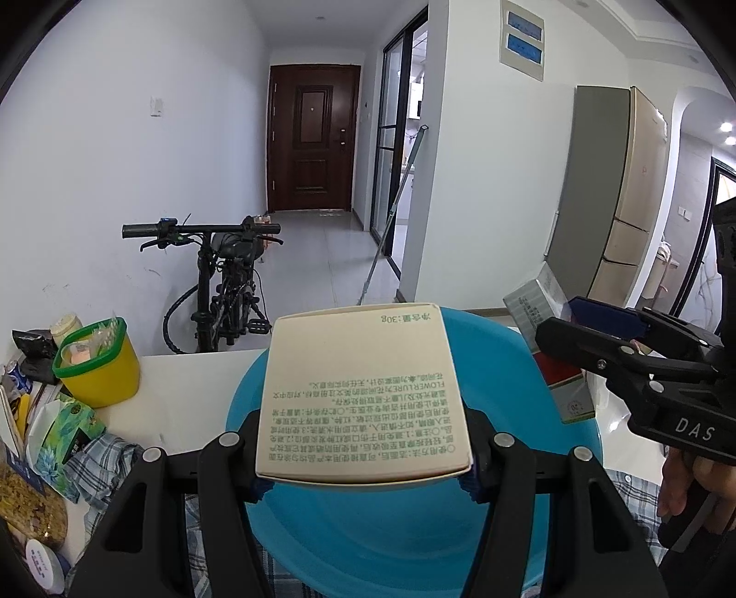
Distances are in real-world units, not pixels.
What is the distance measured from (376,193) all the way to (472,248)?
5.558 feet

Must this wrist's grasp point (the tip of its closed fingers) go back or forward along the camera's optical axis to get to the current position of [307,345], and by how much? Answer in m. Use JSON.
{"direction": "back", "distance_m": 0.044}

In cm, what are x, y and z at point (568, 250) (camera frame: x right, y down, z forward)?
(127.7, -38.3, 142.8)

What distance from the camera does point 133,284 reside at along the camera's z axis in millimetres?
746

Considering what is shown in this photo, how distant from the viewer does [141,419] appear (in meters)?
0.269

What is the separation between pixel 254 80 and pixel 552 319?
3241 mm

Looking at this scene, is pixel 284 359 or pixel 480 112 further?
pixel 480 112

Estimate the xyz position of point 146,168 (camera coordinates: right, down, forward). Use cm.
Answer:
(-84.2, -54.5, 72.5)

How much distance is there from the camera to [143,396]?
30.0 cm

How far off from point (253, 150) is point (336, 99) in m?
1.436

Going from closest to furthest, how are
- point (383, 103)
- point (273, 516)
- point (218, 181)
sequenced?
1. point (273, 516)
2. point (218, 181)
3. point (383, 103)

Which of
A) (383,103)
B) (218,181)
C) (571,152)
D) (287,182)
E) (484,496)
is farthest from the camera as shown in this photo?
(287,182)

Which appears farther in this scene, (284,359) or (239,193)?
(239,193)

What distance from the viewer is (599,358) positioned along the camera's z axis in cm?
9.0

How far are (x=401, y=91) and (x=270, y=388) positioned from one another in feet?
8.052

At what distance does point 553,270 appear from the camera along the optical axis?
1.585 metres

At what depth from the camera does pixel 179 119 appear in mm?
879

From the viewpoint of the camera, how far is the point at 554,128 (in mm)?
1142

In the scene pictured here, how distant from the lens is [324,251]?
8.874 feet

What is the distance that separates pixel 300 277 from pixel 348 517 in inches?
84.28

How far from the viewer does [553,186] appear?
1.370m

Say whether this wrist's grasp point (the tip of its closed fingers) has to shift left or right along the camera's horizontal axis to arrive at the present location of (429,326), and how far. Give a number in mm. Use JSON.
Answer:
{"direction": "right", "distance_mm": 20}

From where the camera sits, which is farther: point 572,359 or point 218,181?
point 218,181

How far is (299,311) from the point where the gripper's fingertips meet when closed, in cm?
180.7

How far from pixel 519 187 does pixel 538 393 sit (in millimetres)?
1523

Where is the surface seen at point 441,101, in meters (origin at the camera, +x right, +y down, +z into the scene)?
(0.364, -1.024, 1.067)

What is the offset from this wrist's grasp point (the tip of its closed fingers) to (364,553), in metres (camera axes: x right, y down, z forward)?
(-0.002, 0.178, 0.049)
